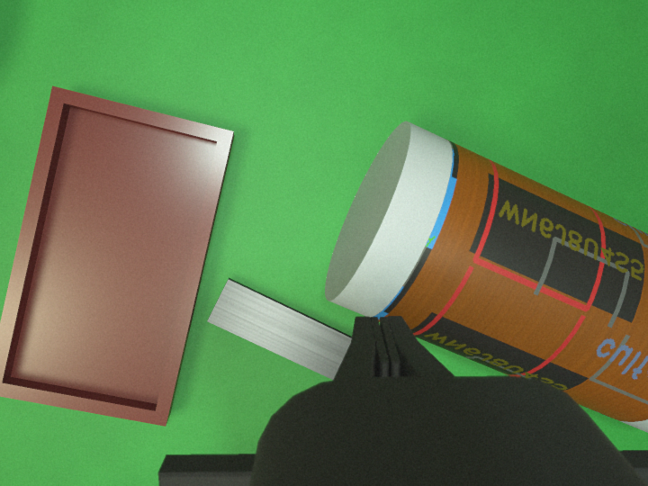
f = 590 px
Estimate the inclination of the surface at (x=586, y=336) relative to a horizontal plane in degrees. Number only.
17
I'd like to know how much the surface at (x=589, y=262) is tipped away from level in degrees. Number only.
18
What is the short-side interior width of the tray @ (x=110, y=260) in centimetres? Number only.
5.6
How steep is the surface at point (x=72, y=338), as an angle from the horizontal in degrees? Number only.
0
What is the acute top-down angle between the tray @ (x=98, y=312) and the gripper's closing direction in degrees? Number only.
76
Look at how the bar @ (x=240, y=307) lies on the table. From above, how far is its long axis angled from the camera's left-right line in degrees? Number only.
27
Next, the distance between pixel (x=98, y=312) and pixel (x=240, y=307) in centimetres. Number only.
5.5
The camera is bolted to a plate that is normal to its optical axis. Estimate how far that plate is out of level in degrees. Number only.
8
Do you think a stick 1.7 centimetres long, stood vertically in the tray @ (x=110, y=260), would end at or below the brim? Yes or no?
No.
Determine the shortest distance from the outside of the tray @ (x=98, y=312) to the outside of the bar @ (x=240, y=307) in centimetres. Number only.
0.6
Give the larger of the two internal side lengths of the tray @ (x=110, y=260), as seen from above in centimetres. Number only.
10.5
